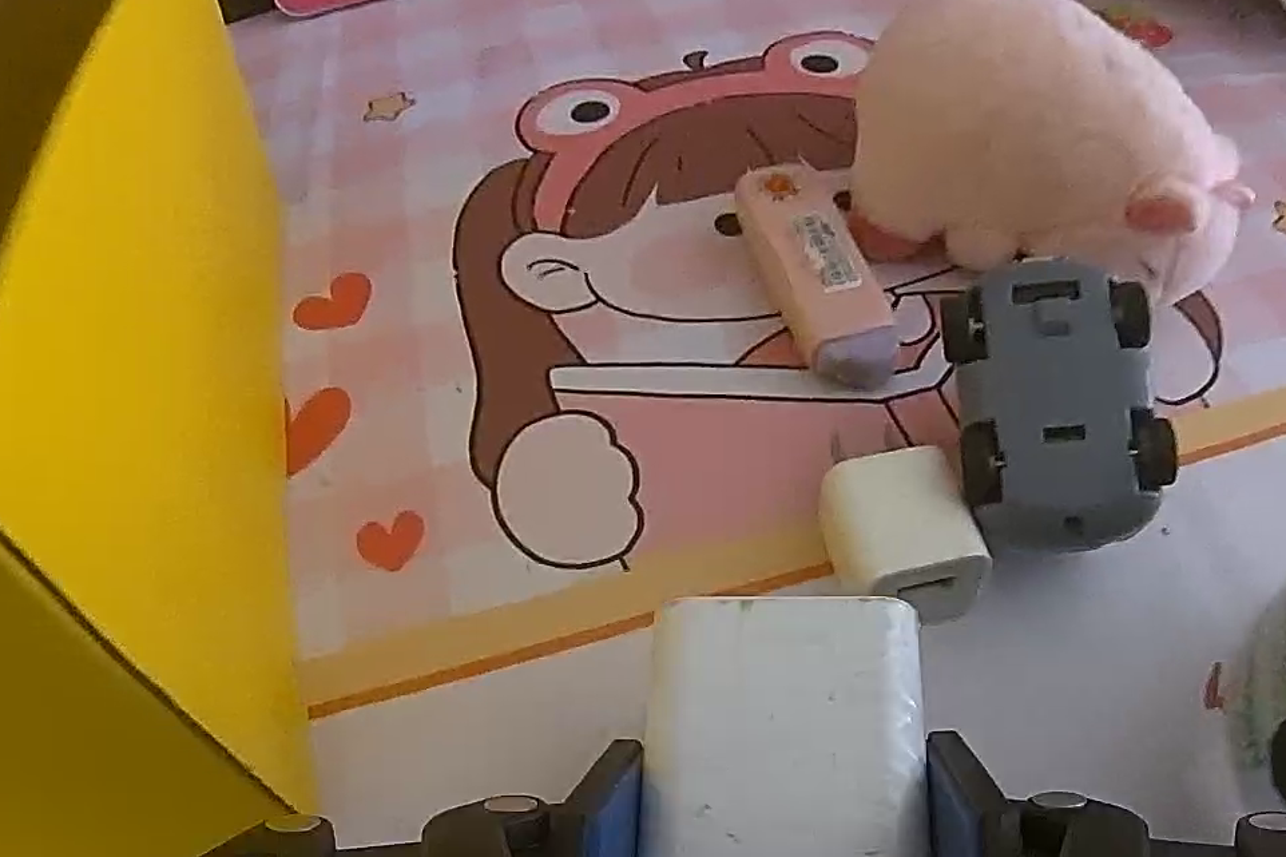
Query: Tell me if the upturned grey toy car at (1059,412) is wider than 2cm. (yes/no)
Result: Yes
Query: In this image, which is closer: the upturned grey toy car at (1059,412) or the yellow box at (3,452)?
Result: The yellow box
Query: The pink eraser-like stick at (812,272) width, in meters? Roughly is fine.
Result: Around 0.03m
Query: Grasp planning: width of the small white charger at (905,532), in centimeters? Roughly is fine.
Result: Around 3cm
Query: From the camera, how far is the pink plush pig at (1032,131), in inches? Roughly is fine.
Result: Around 9in
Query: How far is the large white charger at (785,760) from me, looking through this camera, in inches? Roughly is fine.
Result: Around 5in
